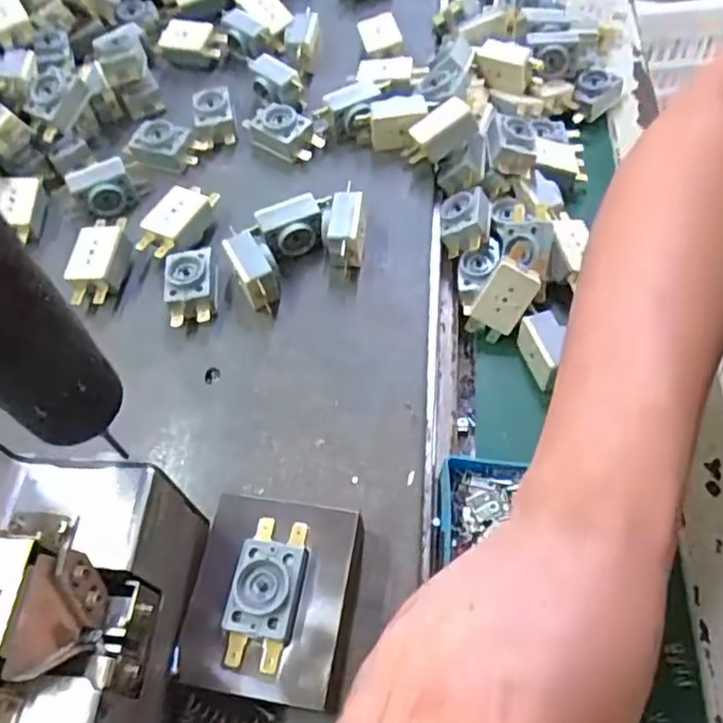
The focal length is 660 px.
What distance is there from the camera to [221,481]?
33.1 centimetres

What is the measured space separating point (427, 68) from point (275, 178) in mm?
133

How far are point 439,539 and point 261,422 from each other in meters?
0.110

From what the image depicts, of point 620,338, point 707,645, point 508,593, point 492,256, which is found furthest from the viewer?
point 492,256

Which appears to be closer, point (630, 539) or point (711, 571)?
point (630, 539)

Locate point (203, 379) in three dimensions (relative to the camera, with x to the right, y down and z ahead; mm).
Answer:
(-88, 10, 366)

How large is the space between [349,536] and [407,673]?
3.52 inches

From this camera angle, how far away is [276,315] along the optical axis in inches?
15.03

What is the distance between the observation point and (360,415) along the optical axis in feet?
1.133

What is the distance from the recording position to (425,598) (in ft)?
0.737

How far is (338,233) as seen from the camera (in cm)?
37.8

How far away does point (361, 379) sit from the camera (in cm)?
35.6

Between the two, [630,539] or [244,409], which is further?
[244,409]

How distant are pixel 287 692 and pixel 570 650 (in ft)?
0.395

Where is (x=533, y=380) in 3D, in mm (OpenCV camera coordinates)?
(101, 11, 385)

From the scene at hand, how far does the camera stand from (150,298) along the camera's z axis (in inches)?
15.69

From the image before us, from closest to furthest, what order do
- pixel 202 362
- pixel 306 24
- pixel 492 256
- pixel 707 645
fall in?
pixel 707 645
pixel 202 362
pixel 492 256
pixel 306 24

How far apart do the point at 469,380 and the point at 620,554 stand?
8.16 inches

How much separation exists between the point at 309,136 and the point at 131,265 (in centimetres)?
14.6

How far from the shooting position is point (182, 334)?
15.00 inches

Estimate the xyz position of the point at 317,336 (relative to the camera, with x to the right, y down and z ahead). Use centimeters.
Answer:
(-2.5, -1.4, 37.2)

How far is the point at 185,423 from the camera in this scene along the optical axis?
1.159ft

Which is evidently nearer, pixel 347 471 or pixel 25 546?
pixel 25 546
